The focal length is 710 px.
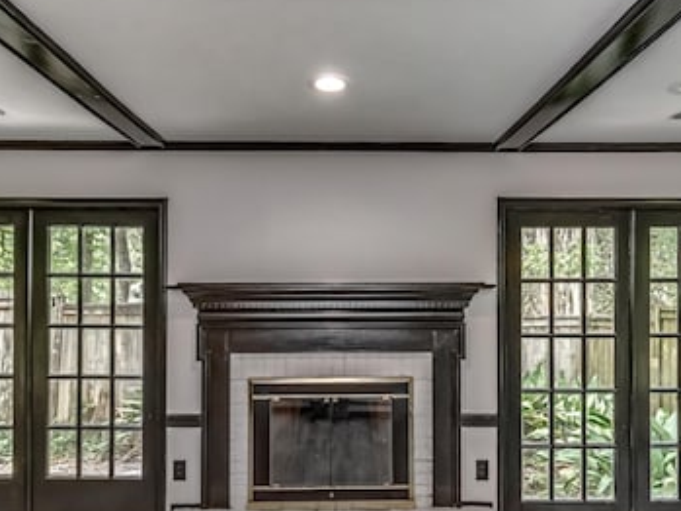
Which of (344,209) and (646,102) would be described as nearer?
(646,102)

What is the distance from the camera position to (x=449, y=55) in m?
2.83

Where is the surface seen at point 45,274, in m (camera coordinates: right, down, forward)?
(-1.90, 0.12, 4.45)

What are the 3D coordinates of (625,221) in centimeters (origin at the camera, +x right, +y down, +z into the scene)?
(183, -21, 467)

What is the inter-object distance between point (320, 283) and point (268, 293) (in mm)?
334

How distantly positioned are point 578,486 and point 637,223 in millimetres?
1740

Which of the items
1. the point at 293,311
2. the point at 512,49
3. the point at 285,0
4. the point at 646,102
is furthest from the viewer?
the point at 293,311

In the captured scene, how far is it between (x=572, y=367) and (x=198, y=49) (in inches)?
125

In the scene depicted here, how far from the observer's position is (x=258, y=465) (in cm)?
437

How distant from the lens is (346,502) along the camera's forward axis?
436 cm

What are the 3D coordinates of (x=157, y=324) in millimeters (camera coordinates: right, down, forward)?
(-1176, 445, 4439)

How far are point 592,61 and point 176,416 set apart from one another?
3104mm

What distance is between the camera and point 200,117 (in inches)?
150

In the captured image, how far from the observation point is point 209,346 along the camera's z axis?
4.37 meters

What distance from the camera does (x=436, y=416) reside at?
14.5 feet

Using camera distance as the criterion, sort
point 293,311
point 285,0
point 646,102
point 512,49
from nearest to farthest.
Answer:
point 285,0 < point 512,49 < point 646,102 < point 293,311

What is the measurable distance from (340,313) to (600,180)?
1.88 m

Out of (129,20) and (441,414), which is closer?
(129,20)

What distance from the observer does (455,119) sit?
3904 mm

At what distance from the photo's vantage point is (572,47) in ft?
9.05

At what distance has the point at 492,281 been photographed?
4.56m

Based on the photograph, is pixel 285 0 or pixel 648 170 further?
pixel 648 170

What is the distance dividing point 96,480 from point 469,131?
3167 millimetres
